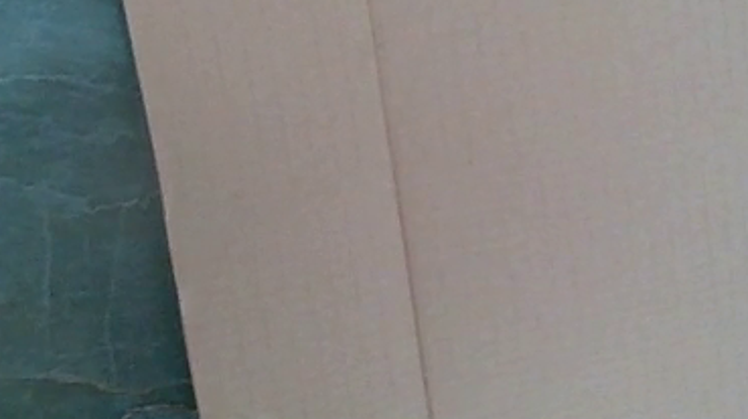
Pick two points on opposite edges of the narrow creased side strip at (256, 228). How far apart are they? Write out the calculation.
Physical size ≈ 3.8 cm
Edges: (172, 244), (395, 203)
Size in the image = √((395 − 172)² + (244 − 203)²) = 227 px
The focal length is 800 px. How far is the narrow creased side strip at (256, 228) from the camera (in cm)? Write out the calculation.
Depth = focal length × physical size ÷ size in the image = 800 × 3.8 ÷ 227 = 13.4 cm
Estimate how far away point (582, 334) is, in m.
0.153
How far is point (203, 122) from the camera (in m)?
0.126
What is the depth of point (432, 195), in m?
0.140
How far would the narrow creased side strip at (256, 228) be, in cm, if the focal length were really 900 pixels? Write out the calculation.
Depth = focal length × physical size ÷ size in the image = 900 × 3.8 ÷ 227 = 15.1 cm
